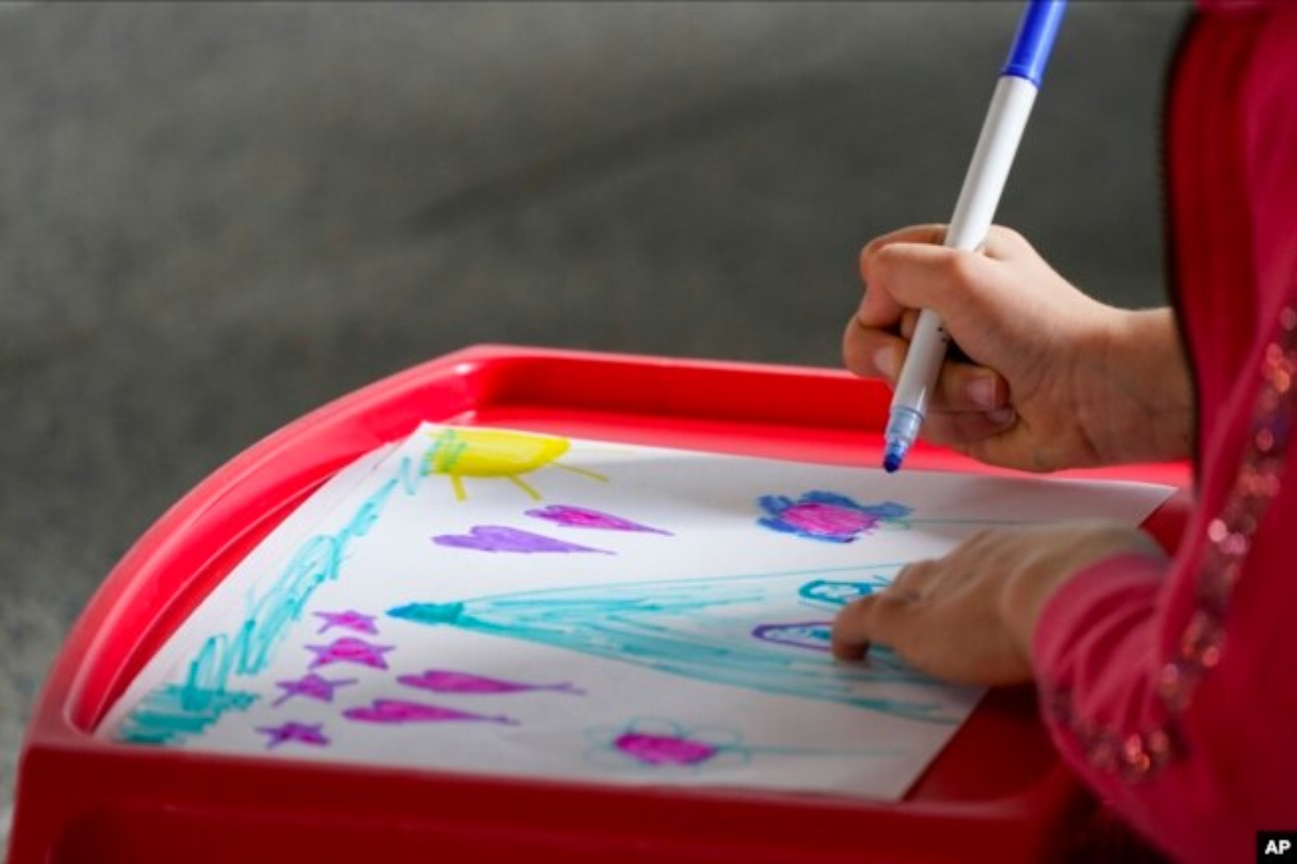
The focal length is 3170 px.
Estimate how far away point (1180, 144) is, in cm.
70.8
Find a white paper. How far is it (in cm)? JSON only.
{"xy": [585, 617], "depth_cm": 83.8}
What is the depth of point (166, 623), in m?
0.844
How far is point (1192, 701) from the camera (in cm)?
68.5
